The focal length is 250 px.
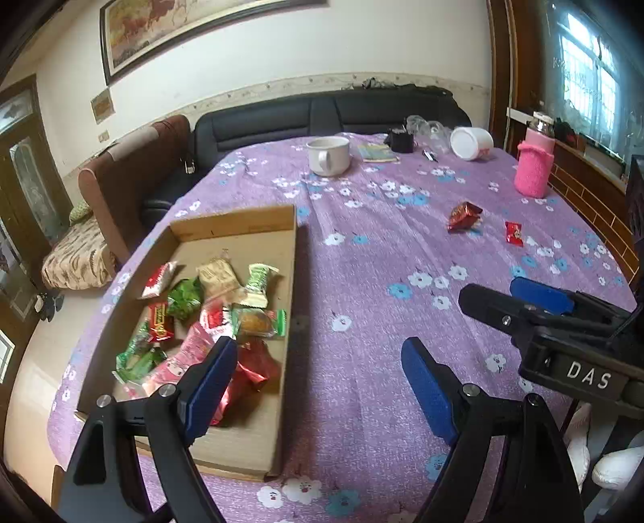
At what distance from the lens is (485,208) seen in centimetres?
33.8

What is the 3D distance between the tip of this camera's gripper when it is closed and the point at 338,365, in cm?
7.7

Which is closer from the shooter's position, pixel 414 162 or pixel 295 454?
pixel 295 454

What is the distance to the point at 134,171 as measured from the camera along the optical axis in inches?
40.11

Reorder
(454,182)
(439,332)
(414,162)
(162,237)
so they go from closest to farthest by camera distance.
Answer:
(439,332) < (162,237) < (454,182) < (414,162)

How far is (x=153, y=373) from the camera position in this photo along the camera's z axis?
0.155m

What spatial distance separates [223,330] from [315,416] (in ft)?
0.357

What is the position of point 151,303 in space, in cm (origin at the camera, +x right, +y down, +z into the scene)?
(-21.0, 3.9, 25.8)

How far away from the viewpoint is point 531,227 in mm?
295

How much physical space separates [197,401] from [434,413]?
0.084 m

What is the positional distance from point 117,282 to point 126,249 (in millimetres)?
1101

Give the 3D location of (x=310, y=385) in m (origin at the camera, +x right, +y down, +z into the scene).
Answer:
(-0.007, 0.090, 0.182)

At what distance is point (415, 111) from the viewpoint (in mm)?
1206

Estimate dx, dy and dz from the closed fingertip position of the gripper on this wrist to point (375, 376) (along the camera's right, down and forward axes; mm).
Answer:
(45, 48, 52)

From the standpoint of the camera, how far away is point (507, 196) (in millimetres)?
364

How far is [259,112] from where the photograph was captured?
4.236ft

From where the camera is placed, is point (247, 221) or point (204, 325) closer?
point (204, 325)

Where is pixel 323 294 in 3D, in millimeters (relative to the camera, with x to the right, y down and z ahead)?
(4, 22, 251)

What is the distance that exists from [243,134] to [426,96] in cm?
119.0

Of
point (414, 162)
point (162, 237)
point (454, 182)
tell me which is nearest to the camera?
point (162, 237)

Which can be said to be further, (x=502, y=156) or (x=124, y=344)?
(x=502, y=156)

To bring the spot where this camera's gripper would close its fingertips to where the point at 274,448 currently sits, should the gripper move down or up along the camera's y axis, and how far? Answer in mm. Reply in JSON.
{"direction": "down", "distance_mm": 69}

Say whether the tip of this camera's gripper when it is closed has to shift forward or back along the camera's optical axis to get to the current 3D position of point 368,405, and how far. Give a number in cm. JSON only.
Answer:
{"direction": "forward", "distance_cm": 3.5}

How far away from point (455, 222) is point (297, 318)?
0.242m

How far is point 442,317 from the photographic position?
0.214 meters

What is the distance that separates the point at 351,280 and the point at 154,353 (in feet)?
0.691

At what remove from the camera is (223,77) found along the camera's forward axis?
1253 millimetres
